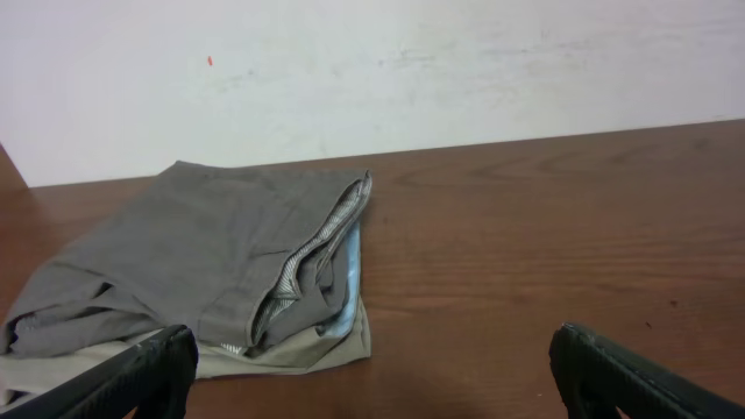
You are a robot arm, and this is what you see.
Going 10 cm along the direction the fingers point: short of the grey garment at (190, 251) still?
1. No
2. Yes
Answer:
2
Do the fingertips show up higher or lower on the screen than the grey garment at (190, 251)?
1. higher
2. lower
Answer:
2
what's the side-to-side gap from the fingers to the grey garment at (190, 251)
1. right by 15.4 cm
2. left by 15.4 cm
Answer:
2
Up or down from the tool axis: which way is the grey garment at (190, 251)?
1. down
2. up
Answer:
1
